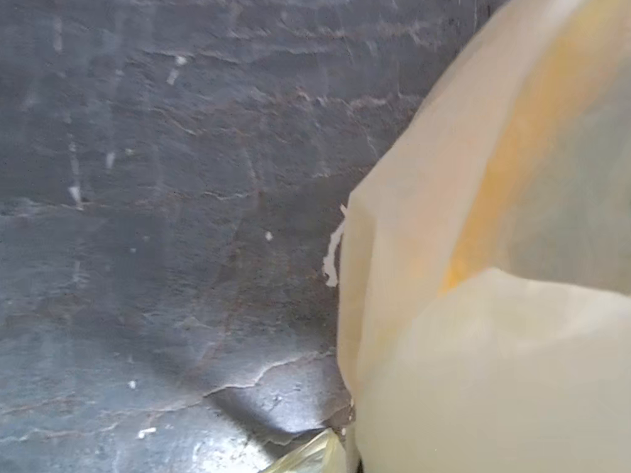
The picture puts the spot at pixel (182, 280) at a depth of 5.5 in.
A straight line from the spot at pixel (100, 459) to the spot at pixel (49, 232) would be 2.5 in long.
In camera coordinates, the spot at pixel (49, 232) has a depth of 5.3 in.
The spot at pixel (210, 239) sits 5.4 in from the camera.
Measured in 3D, the distance from the spot at pixel (64, 205) to the spot at pixel (182, 280) is 1.4 in.
The spot at pixel (25, 24) has a depth from the camera of 5.1 in.
